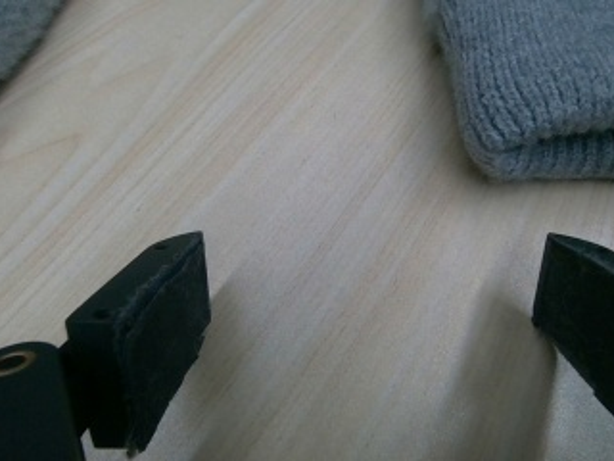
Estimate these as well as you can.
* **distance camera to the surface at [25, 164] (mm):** 132
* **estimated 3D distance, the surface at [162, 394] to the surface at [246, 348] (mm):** 34
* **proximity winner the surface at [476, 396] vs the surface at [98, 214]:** surface at [476, 396]
